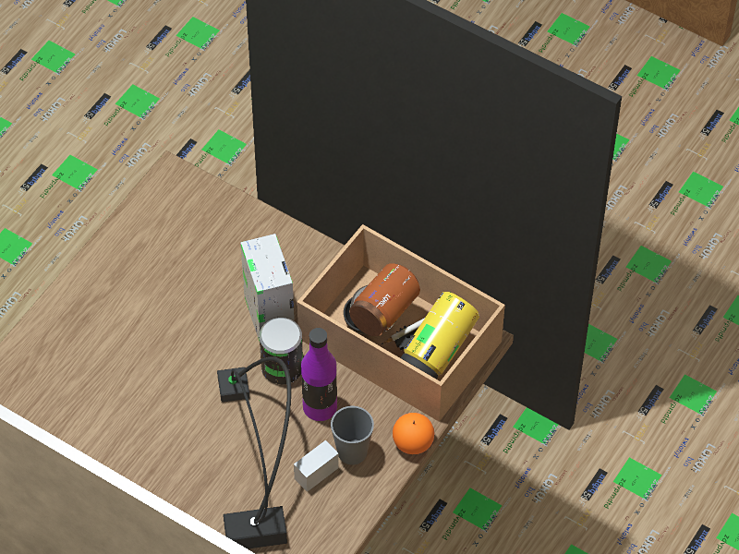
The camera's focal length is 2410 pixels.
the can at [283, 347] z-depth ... 14 ft
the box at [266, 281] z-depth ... 14 ft
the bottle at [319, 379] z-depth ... 13 ft
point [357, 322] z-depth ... 14 ft
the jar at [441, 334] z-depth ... 14 ft
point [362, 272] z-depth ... 14 ft
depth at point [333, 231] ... 16 ft
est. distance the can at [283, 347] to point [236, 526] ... 1 ft
